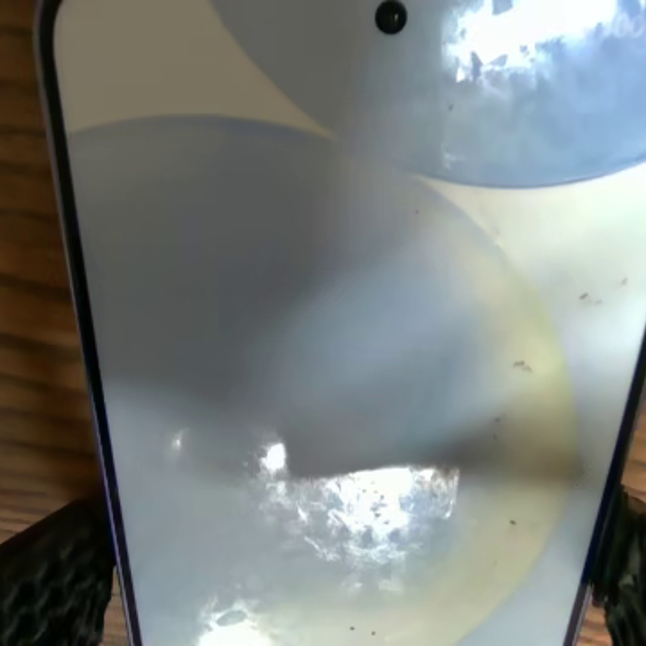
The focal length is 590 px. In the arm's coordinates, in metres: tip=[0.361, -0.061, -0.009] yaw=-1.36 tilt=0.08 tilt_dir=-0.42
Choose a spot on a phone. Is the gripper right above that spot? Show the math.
Phone: pixel (379, 180)
Where the gripper would land: (329, 530)
Gap right in the picture: about 0.005 m
Gap up in the picture: about 0.057 m
Picture right, in the arm's axes = (cos(yaw), sin(yaw)) = (cos(-1.36), sin(-1.36)) = (0.209, -0.978)
Picture up, in the arm's axes = (-sin(yaw), cos(yaw)) = (0.978, 0.209)
Move = gap right * picture right + gap up * picture up = 0.005 * (0.209, -0.978) + 0.057 * (0.978, 0.209) = (0.057, 0.007) m
Target = tip + move = (0.361, -0.061) + (0.057, 0.007) = (0.418, -0.054) m
Length of the move = sqrt(0.057^2 + 0.007^2) = 0.057 m
Lined up (within 0.02 m)? 0.057 >= 0.02, so no
